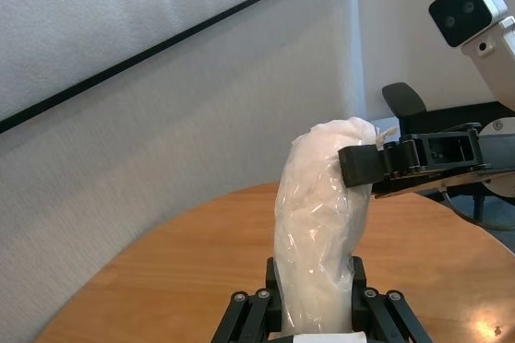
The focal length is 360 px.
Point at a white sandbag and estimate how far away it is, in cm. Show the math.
Pixel: (320, 214)
Edges: (276, 220), (361, 232)
Apparent size = sqrt((361 - 276)^2 + (232 - 220)^2) = 86 px
Actual size: about 4.0 cm
Distance from the camera = focal length * actual size / apparent size = 360 * 4.0 / 86 = 16.7 cm
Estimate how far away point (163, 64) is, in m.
0.583
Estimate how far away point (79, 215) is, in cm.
49.7
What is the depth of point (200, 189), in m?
0.688
